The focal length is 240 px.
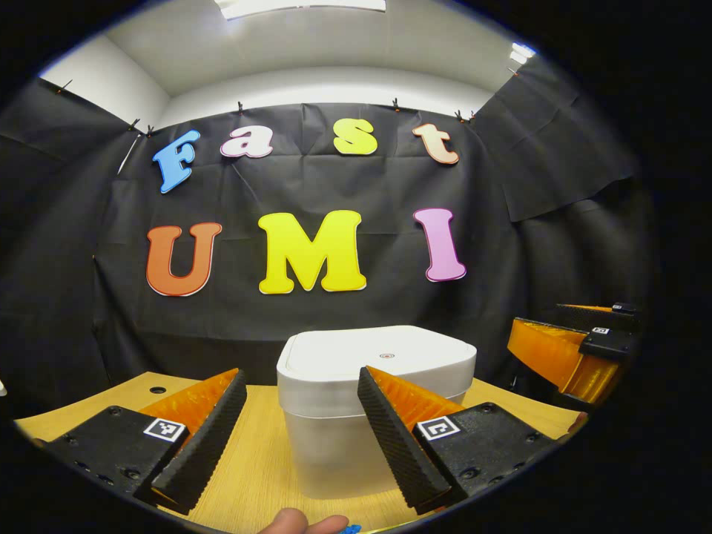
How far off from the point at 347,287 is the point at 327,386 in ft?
2.04

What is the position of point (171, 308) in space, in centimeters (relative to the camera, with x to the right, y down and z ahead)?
(-57.8, 15.0, 57.6)

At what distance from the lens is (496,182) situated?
0.84 m

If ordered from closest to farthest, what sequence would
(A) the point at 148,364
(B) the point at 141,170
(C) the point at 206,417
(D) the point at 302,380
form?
(C) the point at 206,417
(D) the point at 302,380
(A) the point at 148,364
(B) the point at 141,170

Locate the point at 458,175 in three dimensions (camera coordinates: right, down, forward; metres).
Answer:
(0.456, -0.433, 0.877)

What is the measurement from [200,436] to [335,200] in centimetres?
85.0

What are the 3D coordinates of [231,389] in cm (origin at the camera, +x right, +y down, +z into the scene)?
(-6.5, 7.7, 10.1)

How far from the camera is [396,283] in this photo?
0.83 metres

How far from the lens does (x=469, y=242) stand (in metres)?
0.82

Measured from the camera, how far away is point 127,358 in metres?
0.48

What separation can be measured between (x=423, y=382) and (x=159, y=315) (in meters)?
0.78

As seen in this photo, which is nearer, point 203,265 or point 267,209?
point 203,265

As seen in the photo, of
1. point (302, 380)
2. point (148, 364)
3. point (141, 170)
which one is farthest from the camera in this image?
point (141, 170)

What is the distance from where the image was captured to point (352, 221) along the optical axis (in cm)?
82.5

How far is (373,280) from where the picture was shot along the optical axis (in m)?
0.81

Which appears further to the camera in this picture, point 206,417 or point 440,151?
point 440,151

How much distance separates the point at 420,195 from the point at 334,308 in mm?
597

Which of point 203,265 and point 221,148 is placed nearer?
point 203,265

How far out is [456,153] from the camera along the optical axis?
2.948 ft

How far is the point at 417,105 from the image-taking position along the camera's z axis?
1.01 meters

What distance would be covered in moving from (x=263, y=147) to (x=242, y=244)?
489 mm

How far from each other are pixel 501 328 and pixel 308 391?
84.2cm

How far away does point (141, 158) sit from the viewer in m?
0.62
